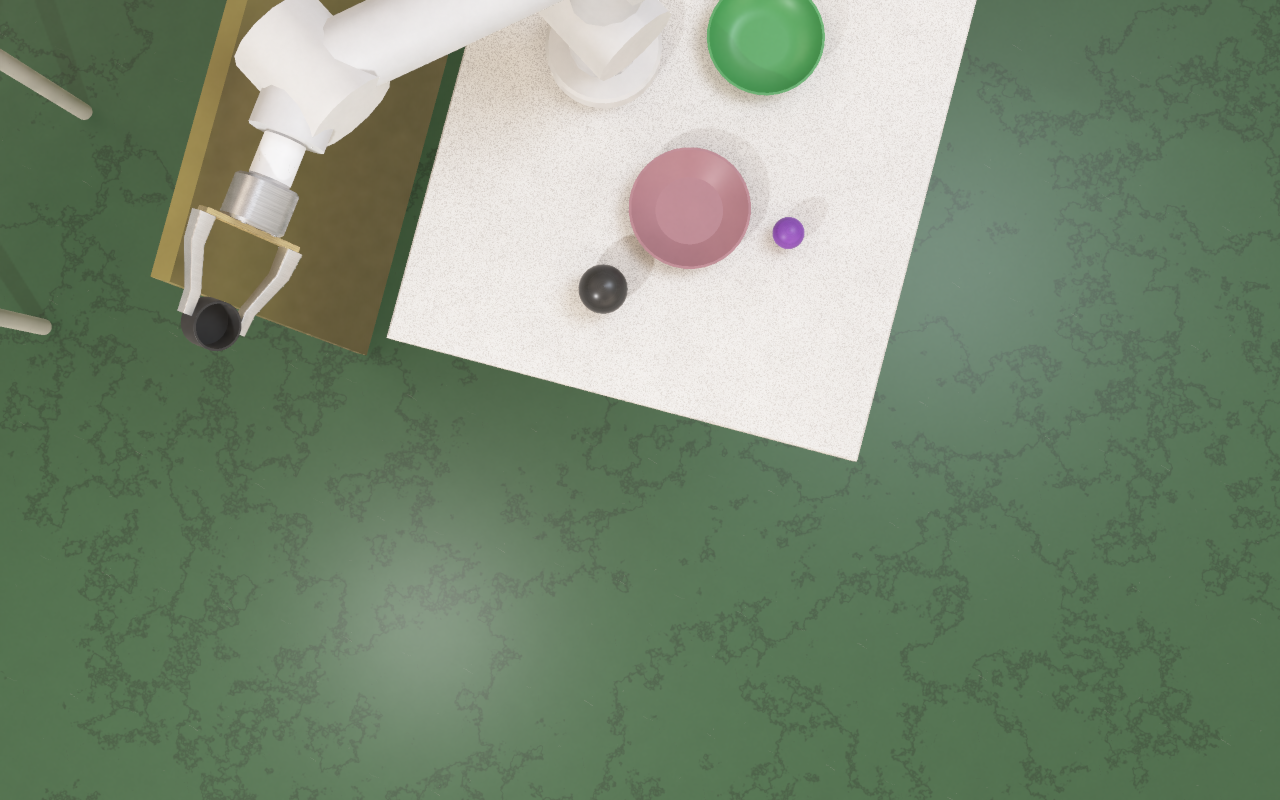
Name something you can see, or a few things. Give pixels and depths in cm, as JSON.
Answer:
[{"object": "cap", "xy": [212, 324], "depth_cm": 155.3}]

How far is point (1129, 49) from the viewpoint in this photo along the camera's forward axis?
2.75 meters

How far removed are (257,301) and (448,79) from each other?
1.28 meters

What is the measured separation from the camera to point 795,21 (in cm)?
184.7

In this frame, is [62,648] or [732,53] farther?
[62,648]

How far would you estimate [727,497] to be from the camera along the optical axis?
8.941 ft

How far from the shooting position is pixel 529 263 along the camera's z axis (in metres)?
1.84

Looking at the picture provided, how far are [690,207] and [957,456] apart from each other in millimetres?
1060

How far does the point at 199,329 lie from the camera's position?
154.6 centimetres

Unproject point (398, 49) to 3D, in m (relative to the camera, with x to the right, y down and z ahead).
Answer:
(-0.230, -0.333, 1.507)

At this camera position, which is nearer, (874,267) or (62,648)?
(874,267)

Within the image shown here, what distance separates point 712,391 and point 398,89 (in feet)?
2.88

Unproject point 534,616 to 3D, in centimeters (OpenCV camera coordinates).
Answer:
(-18.1, 37.1, 271.8)

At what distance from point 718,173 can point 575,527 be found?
103.1cm

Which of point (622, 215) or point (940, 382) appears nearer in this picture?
point (622, 215)

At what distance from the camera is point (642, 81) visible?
5.960 feet

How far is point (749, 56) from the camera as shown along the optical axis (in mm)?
1849

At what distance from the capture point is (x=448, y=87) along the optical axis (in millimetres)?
2752
